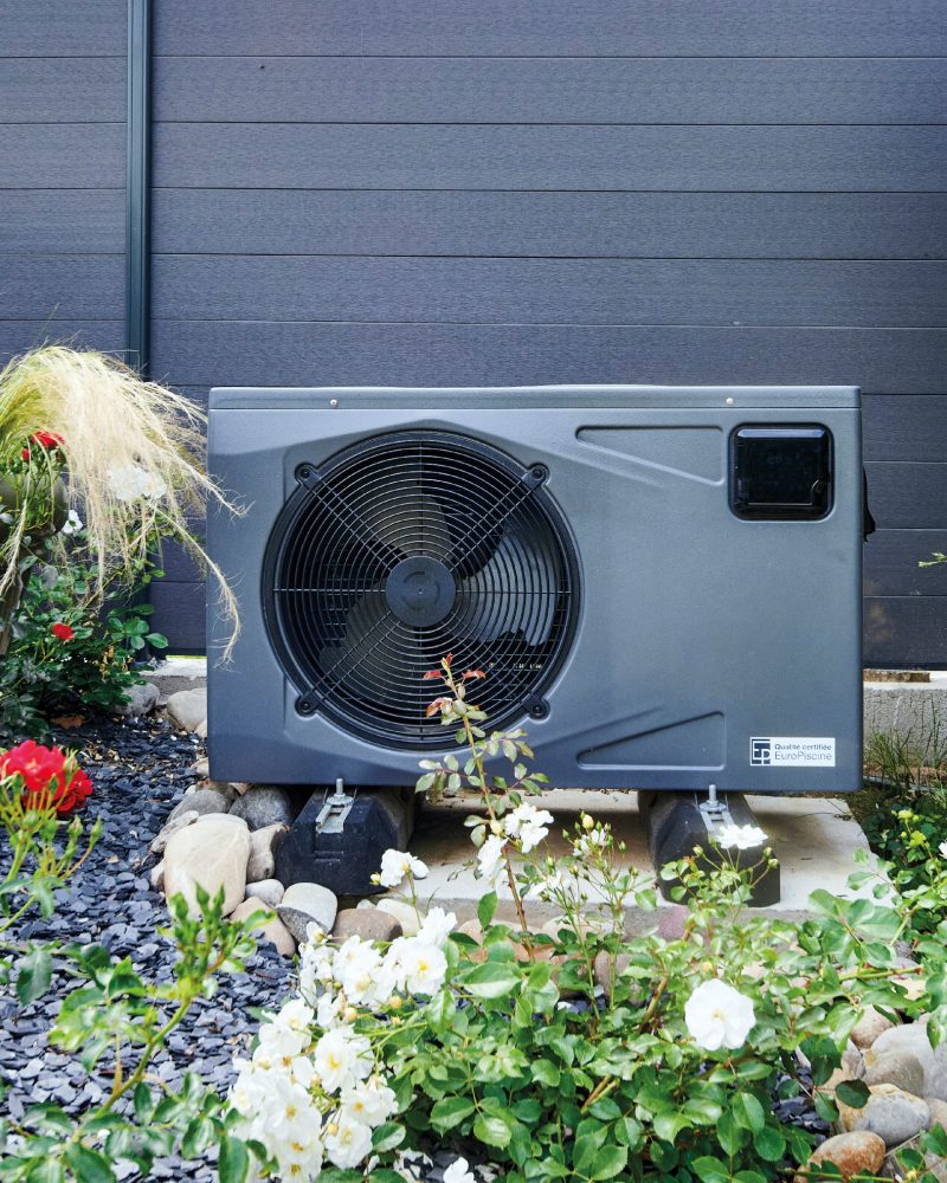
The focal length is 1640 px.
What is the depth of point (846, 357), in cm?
334.0
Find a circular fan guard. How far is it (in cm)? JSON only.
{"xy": [419, 583], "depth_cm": 234.5}
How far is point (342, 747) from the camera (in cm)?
235.8
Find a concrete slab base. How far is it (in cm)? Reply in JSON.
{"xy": [787, 825], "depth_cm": 262.9}
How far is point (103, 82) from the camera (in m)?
3.36
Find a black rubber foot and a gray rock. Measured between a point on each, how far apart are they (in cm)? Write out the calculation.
Black rubber foot: at (346, 839), depth ≈ 227.1 cm
Gray rock: at (208, 860), depth ≈ 220.7 cm
Offset across the image ≈ 18.0 cm
Depth offset = 227.1 - 220.7 = 6.4 cm
Straight-line distance = √(offset across the image² + depth offset²) = √(18.0² + 6.4²) = 19.1 cm
